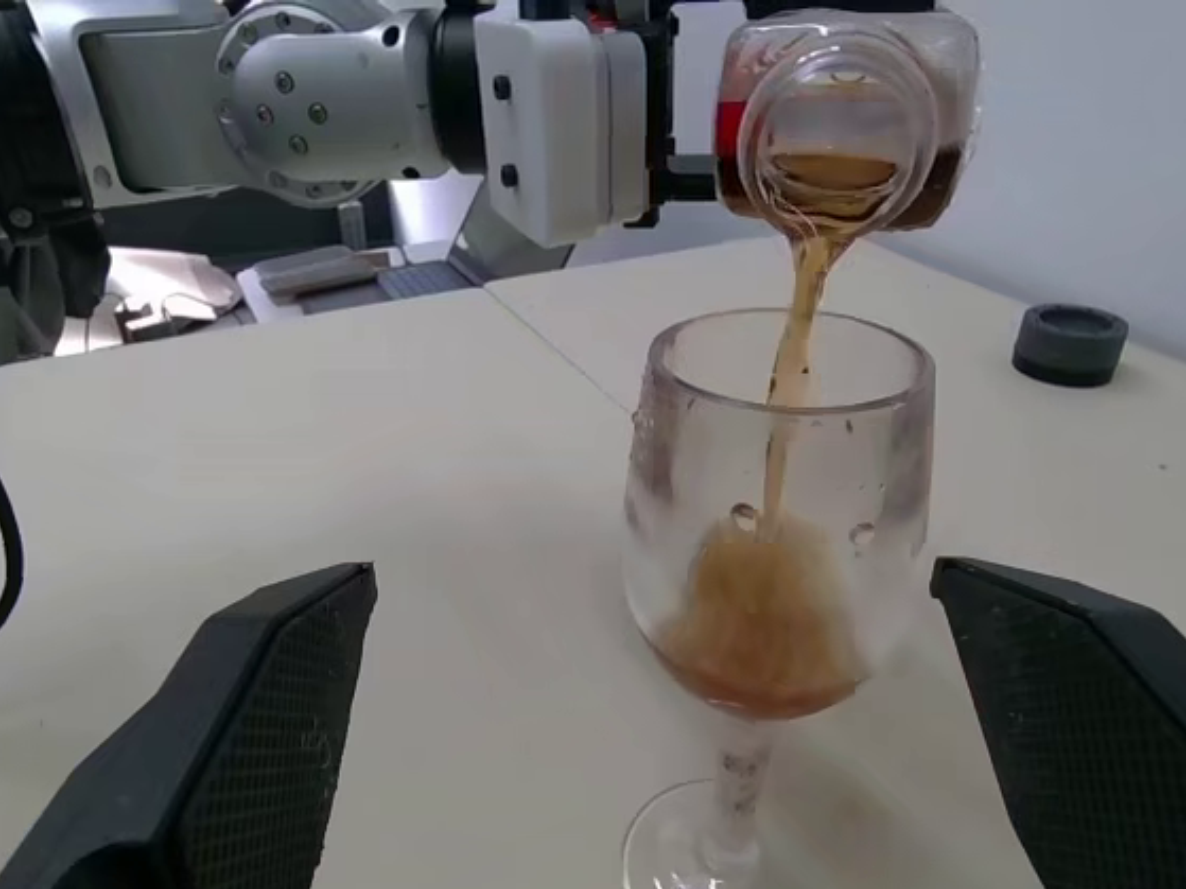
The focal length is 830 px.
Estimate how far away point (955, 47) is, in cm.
16.9
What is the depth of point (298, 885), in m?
0.075
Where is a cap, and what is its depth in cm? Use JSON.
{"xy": [1072, 344], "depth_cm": 54.9}
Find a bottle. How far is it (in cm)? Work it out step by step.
Location: (845, 107)
Opposite edges: (716, 118), (977, 118)
Size in the image = 977 - 716 = 261 px
Real size ~ 5.5 cm
Depth = focal length * real size / size in the image = 830 * 5.5 / 261 = 17.5 cm
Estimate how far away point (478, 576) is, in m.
0.372
